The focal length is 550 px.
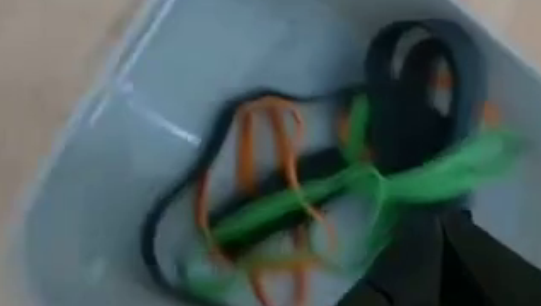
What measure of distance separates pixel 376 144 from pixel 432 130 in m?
0.02

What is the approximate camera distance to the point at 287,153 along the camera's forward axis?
0.20 meters

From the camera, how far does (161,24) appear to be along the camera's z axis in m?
0.21

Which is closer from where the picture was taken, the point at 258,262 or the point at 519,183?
the point at 258,262

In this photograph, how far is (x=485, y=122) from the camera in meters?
0.23

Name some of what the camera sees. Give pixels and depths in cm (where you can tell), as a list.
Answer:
- bin [89, 197]: 19.7 cm
- bands [311, 197]

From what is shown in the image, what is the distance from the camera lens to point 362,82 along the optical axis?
0.22 m

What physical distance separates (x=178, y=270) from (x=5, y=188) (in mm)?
60

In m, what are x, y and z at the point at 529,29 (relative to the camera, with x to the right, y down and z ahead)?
(0.137, -0.065, 0.272)

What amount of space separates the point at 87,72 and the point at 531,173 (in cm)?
18.8

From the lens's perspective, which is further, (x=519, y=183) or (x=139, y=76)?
(x=519, y=183)

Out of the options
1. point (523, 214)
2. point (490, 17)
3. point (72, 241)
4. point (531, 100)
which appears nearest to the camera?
point (72, 241)

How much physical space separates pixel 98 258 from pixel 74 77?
60 millimetres

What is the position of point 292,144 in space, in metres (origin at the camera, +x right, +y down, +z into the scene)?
(0.010, -0.003, 0.218)

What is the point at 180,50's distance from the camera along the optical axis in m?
0.21

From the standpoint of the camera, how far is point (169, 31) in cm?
20.7

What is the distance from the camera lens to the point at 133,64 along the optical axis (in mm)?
204

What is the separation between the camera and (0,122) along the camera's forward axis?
192mm
